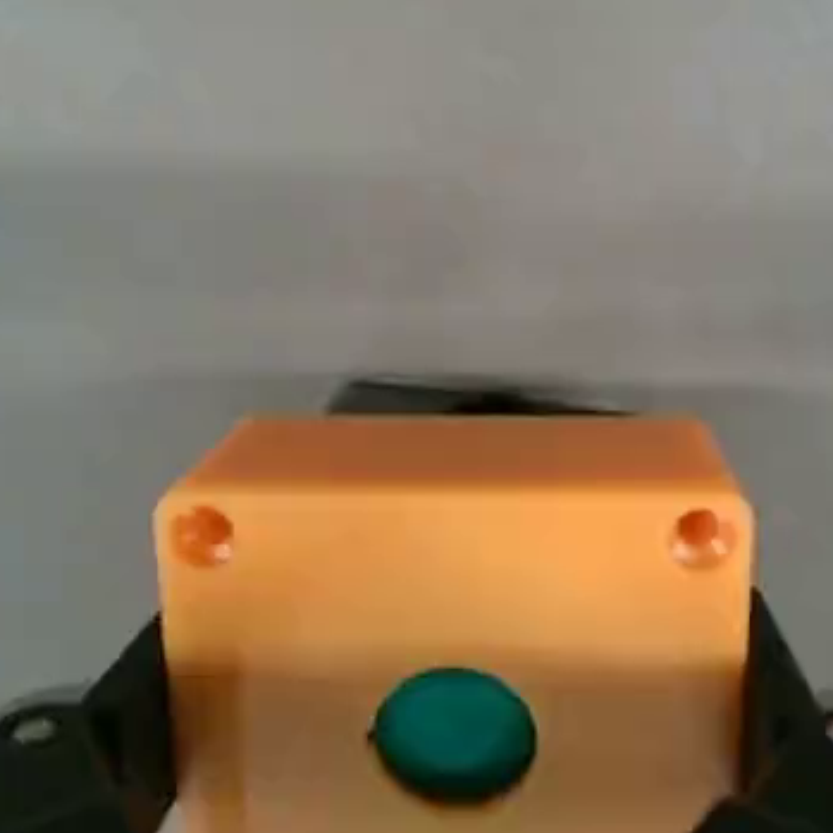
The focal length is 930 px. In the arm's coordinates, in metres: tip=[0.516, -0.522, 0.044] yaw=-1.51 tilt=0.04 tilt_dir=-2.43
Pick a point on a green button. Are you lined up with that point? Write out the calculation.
Green button: pixel (449, 731)
Where the gripper would land: (475, 609)
Gap right in the picture ≈ -0.002 m
Gap up in the picture ≈ 0.001 m
Picture right, in the arm's axes = (cos(yaw), sin(yaw)) = (cos(-1.51), sin(-1.51)) = (0.061, -0.998)
Picture up, in the arm's axes = (-sin(yaw), cos(yaw)) = (0.998, 0.061)
Move = gap right × picture right + gap up × picture up = -0.002 × (0.061, -0.998) + 0.001 × (0.998, 0.061) = (0.001, 0.002) m
Goal = tip + move = (0.516, -0.522) + (0.001, 0.002) = (0.517, -0.520) m
Length of the move = √(0.001² + 0.002²) = 0.002 m
Lined up (within 0.02 m)? 0.002 < 0.02, so yes
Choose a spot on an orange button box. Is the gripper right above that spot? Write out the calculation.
Orange button box: pixel (454, 562)
Where the gripper would land: (475, 609)
Gap right in the picture ≈ -0.001 m
Gap up in the picture ≈ 0.025 m
Picture right, in the arm's axes = (cos(yaw), sin(yaw)) = (cos(-1.51), sin(-1.51)) = (0.061, -0.998)
Picture up, in the arm's axes = (-sin(yaw), cos(yaw)) = (0.998, 0.061)
Move = gap right × picture right + gap up × picture up = -0.001 × (0.061, -0.998) + 0.025 × (0.998, 0.061) = (0.025, 0.003) m
Goal = tip + move = (0.516, -0.522) + (0.025, 0.003) = (0.541, -0.519) m
Length of the move = √(0.025² + 0.003²) = 0.025 m
Lined up (within 0.02 m)? 0.025 ≥ 0.02, so no
